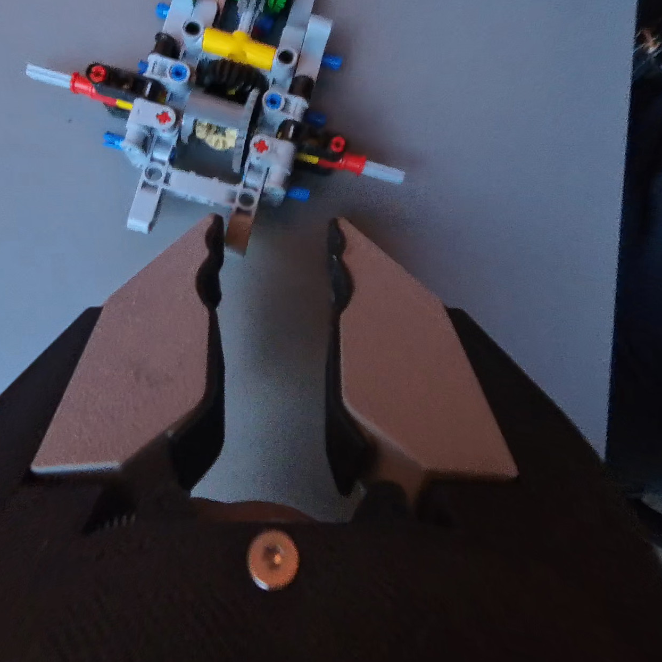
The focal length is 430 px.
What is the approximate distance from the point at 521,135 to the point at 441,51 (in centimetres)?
5.0

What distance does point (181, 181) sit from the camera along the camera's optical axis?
0.13m

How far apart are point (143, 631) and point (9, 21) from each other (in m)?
0.19

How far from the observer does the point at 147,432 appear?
68 millimetres

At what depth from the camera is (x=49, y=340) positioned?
0.453ft

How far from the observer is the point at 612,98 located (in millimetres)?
195

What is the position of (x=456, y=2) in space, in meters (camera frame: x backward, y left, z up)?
(-0.172, -0.053, 0.142)

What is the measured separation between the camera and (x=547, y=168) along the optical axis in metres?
0.19

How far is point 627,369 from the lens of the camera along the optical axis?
0.32 meters

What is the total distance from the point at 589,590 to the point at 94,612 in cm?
5.7

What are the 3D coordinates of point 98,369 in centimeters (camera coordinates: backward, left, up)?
(-7.6, 4.3, -0.7)

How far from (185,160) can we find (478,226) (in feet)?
0.39

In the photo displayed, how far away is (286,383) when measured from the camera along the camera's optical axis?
0.16 metres

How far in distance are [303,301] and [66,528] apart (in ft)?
0.37

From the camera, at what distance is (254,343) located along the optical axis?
15.8 centimetres

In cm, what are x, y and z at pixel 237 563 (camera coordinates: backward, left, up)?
(-5.4, 1.2, -2.6)

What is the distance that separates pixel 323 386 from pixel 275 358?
21 mm

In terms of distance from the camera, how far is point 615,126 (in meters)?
0.20
